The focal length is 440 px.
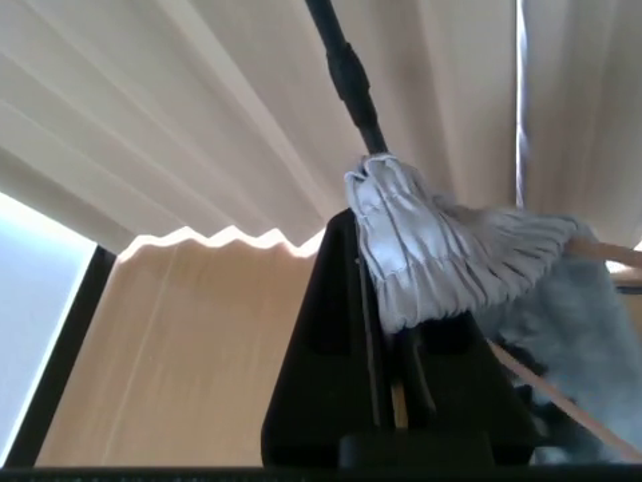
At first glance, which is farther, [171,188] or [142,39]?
[171,188]

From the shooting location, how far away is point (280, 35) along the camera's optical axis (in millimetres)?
630

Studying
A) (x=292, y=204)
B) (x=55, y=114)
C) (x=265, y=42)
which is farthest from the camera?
(x=292, y=204)

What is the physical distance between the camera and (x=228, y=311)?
4.565ft

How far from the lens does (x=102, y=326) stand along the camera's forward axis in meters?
1.577

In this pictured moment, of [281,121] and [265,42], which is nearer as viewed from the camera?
[265,42]

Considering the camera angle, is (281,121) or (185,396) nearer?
(281,121)

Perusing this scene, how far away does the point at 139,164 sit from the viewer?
1.123 m

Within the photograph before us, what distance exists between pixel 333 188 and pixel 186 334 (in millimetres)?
757

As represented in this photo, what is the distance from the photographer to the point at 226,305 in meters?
1.403

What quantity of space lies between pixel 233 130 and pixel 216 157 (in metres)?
0.096

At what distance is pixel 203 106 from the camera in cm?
85.2

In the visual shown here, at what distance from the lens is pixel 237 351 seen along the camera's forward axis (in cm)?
131.6

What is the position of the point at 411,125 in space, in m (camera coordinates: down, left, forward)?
(-0.202, -0.157, 0.754)

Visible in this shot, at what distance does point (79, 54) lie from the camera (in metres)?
0.788

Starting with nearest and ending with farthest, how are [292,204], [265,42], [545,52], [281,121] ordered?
[545,52], [265,42], [281,121], [292,204]

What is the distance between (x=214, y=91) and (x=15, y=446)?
1.334 m

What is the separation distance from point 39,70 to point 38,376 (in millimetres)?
1034

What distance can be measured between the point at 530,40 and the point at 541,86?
84mm

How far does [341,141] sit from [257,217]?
19.03 inches

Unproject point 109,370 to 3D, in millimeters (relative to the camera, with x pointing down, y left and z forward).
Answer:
(433, 711, 1486)

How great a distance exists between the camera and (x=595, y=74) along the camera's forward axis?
60.4 cm

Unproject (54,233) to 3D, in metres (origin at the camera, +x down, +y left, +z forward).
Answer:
(-0.025, 0.874, 1.455)
